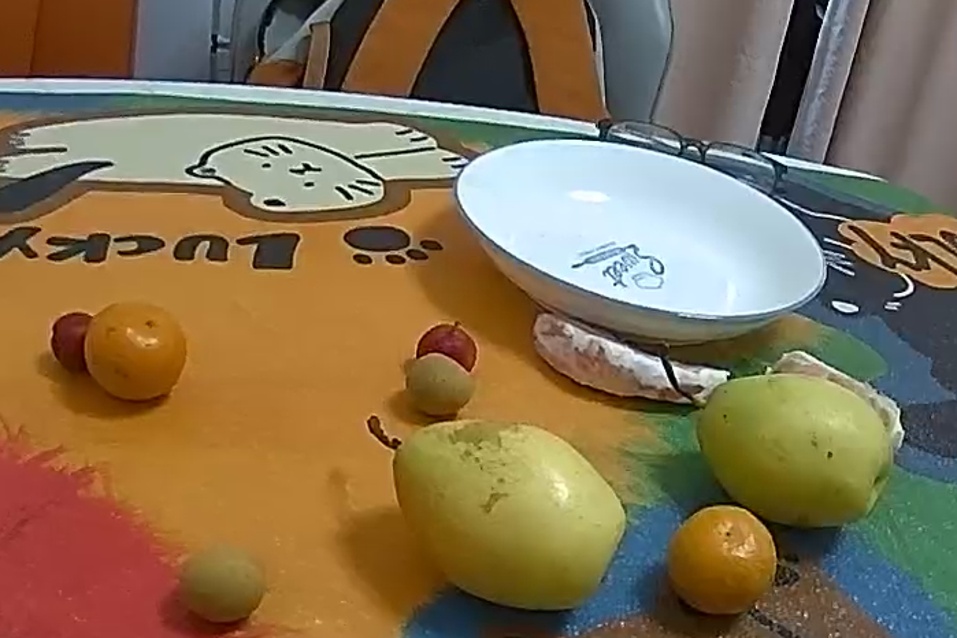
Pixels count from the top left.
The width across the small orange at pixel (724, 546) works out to 1.6 inches.
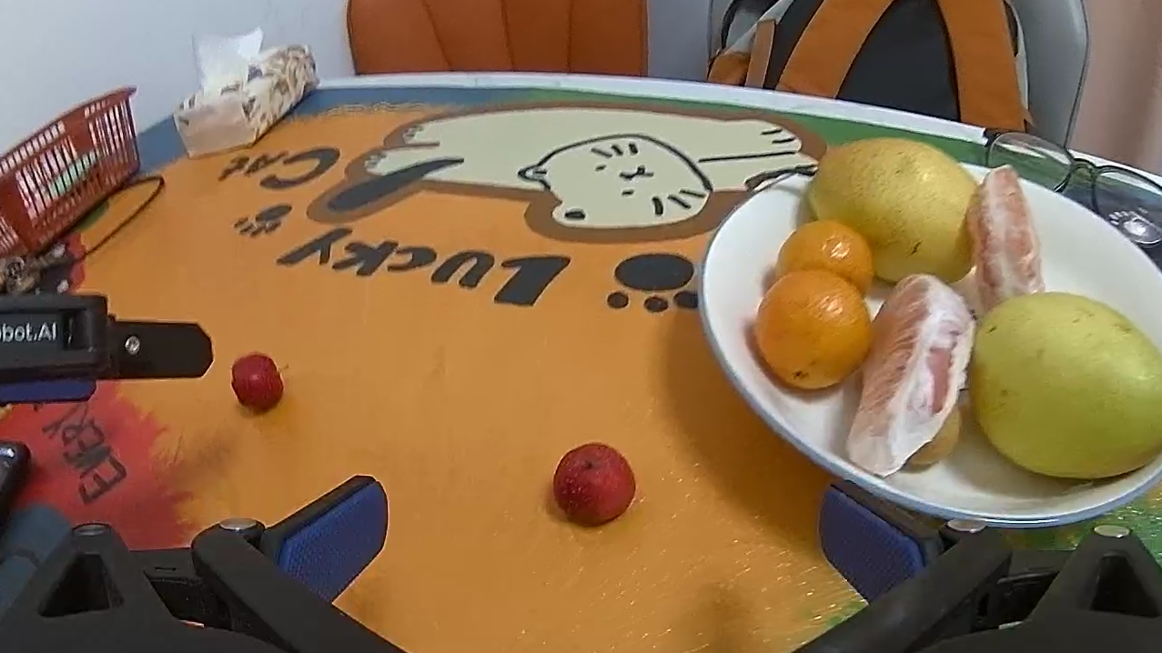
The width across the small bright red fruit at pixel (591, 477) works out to 1.0 inches.
